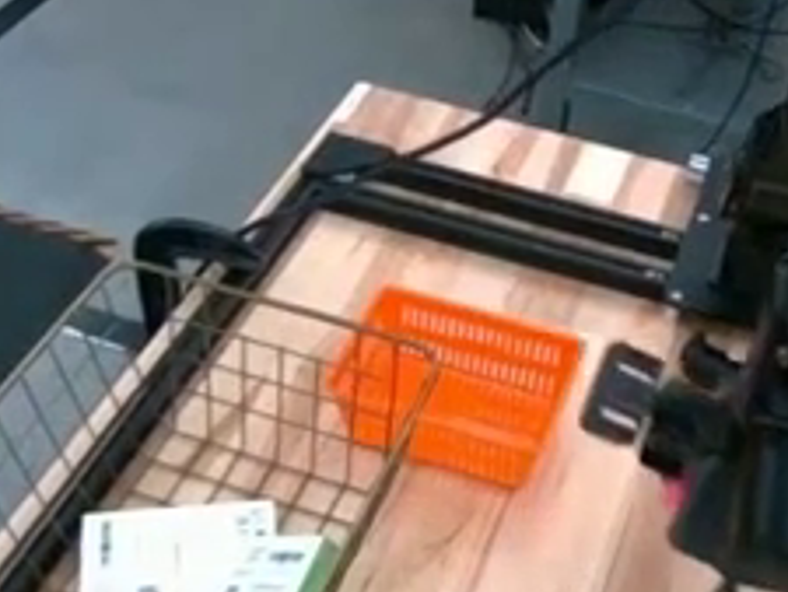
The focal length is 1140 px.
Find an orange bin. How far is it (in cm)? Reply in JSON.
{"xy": [509, 359], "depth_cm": 81.0}
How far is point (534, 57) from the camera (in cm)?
270.9
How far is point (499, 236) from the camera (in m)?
0.929
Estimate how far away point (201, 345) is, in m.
0.822
